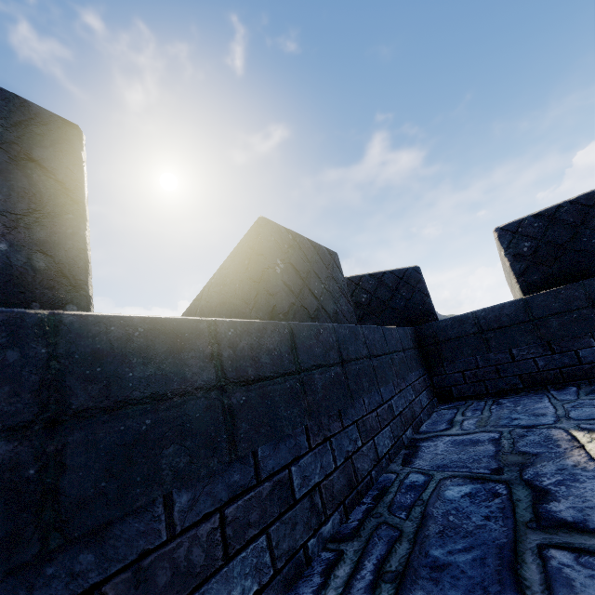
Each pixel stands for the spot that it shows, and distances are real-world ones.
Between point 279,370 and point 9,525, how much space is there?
973 millimetres

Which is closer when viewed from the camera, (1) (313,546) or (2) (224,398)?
(2) (224,398)

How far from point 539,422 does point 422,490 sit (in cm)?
132

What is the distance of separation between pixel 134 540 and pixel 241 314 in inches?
65.3

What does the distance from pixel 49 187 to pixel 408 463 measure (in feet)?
8.12

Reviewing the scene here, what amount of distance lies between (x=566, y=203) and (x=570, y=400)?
234 centimetres

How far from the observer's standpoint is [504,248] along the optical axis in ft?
12.6

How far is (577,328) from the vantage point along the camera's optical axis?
10.4 feet

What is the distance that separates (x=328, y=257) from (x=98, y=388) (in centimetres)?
260

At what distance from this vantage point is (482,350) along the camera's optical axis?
3.61 m

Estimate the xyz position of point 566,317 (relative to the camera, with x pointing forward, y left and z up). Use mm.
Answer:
(3219, -2912, -216)

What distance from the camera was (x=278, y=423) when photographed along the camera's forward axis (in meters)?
1.30

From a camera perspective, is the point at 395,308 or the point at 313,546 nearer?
the point at 313,546

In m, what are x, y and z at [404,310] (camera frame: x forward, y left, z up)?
(4.48, -1.62, -0.19)

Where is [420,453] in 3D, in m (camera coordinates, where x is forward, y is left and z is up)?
(2.18, -0.90, -1.14)

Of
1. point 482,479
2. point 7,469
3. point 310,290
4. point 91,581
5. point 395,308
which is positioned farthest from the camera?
point 395,308

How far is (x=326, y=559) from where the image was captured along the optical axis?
1207 millimetres

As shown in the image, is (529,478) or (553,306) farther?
(553,306)

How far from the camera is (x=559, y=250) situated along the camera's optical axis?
139 inches

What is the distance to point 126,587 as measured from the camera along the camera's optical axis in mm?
710

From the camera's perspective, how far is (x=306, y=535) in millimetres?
1230

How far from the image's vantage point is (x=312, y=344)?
1.76m

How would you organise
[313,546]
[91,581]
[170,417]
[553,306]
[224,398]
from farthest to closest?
1. [553,306]
2. [313,546]
3. [224,398]
4. [170,417]
5. [91,581]
